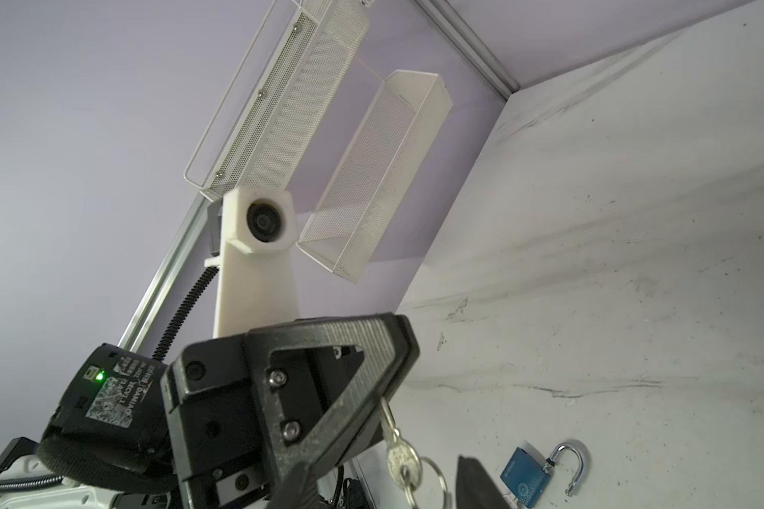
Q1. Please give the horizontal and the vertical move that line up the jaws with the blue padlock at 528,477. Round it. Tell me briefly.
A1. Approximately 14 centimetres to the right and 21 centimetres down.

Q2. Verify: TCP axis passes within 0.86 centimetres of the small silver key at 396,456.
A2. No

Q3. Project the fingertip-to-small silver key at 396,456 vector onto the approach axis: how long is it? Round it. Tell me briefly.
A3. Approximately 2 centimetres.

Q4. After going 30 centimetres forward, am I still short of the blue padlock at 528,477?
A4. No

